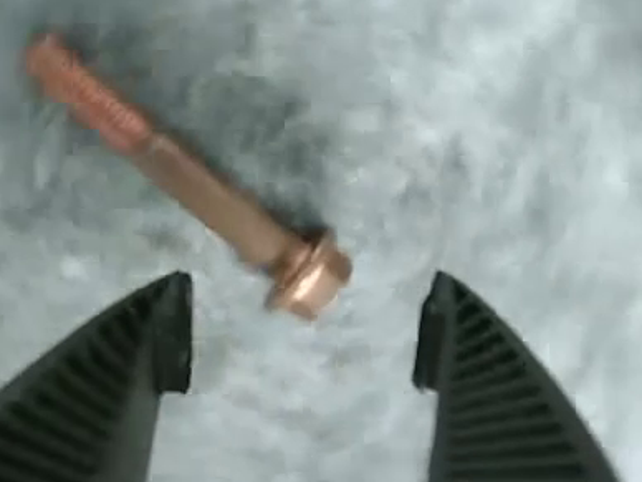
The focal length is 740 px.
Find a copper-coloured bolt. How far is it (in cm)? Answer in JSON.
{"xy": [174, 174], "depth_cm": 14.6}
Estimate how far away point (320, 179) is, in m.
0.149
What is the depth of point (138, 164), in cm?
14.7
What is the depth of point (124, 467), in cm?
9.1
